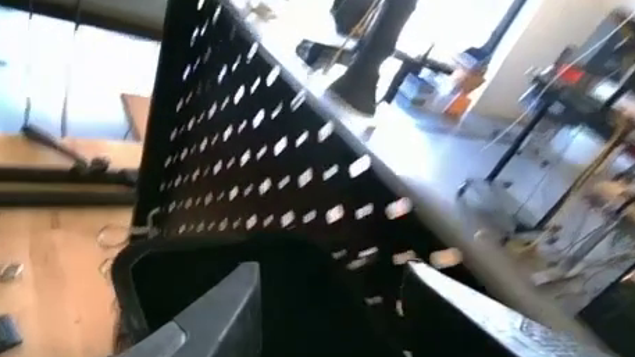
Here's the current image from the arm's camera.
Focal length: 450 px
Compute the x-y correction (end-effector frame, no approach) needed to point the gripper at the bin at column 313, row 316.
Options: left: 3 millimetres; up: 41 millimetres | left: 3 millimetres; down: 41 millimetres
left: 3 millimetres; down: 41 millimetres
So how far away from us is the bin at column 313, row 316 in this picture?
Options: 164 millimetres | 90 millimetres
164 millimetres
